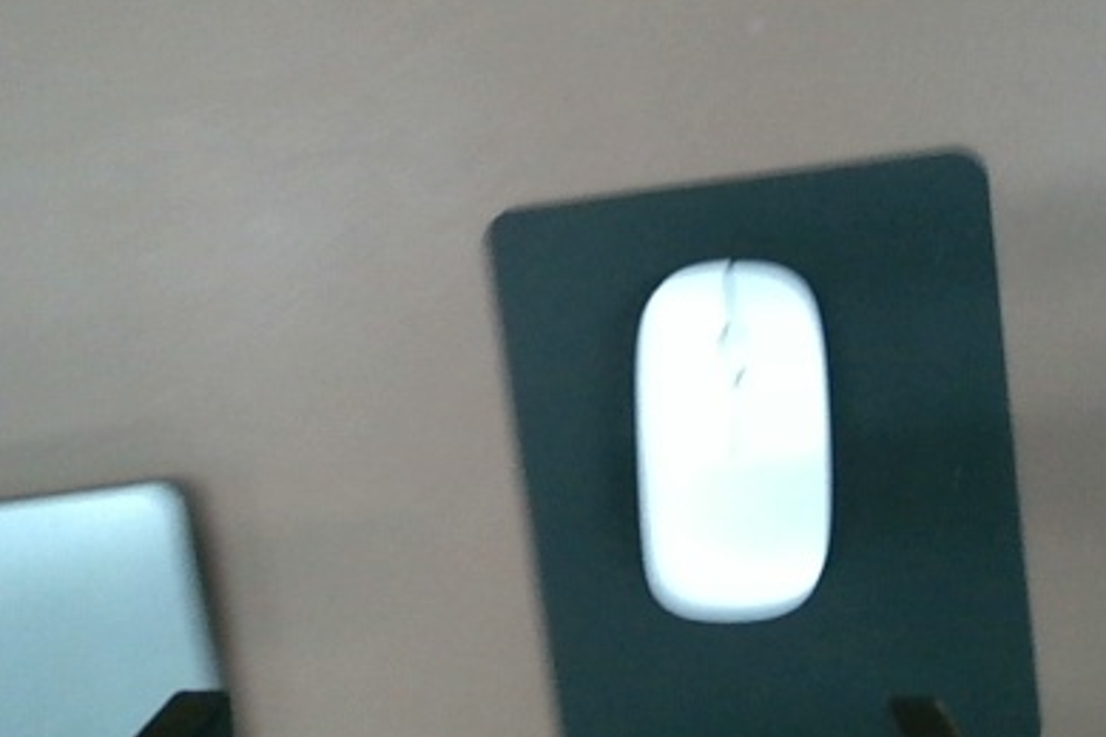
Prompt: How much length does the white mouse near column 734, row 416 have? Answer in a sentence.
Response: That's around 11.6 cm.

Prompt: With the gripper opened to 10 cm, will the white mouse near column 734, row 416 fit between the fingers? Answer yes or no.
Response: yes

